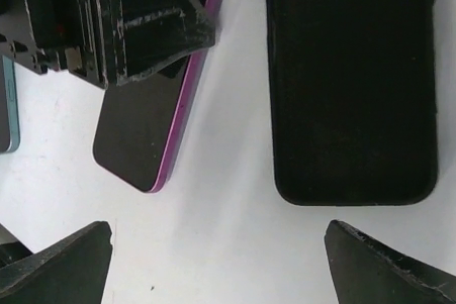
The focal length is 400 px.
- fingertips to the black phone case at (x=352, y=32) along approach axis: 95 mm
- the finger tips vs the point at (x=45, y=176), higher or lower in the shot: Lower
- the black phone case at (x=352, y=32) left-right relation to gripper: Right
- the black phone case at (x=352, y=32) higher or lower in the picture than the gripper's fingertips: Higher
